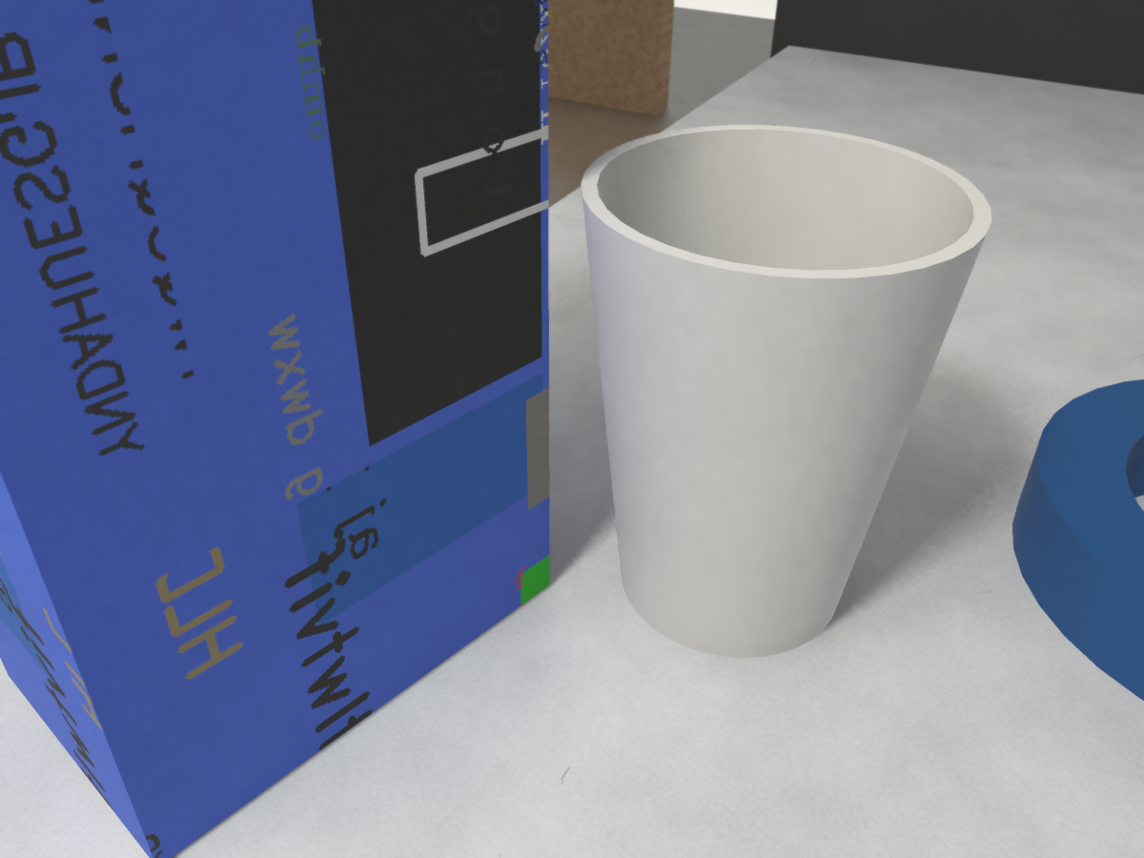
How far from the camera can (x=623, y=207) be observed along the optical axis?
208mm

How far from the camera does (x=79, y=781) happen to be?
0.20m

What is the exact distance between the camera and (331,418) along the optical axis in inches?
6.57

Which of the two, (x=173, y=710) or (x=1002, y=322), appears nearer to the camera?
(x=173, y=710)

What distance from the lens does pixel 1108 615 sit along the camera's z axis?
0.22 meters

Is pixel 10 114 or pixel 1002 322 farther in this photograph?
pixel 1002 322

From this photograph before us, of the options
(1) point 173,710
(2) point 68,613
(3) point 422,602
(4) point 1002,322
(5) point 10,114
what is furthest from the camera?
(4) point 1002,322

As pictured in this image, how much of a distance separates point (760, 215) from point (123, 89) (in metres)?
0.14

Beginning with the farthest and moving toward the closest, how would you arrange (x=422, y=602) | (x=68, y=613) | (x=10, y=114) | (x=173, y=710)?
(x=422, y=602) > (x=173, y=710) > (x=68, y=613) > (x=10, y=114)

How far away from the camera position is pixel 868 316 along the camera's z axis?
6.44 inches

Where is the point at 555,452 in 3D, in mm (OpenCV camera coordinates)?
(-5, 7, 286)

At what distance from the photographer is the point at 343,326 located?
16.1 centimetres

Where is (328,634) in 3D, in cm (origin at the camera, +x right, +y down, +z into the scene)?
(-4.6, 3.9, 18.8)

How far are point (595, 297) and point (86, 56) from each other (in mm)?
100

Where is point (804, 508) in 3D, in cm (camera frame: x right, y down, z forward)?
(4.5, 1.5, 19.2)

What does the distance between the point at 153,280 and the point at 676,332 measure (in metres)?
0.08

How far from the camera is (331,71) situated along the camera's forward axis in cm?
14.1

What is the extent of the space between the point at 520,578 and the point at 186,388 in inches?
4.08

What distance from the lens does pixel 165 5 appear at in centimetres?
12.0

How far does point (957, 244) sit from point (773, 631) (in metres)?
0.09

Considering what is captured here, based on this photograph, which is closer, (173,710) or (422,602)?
(173,710)

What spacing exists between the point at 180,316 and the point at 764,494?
10.7cm

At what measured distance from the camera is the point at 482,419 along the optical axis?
19.6 centimetres
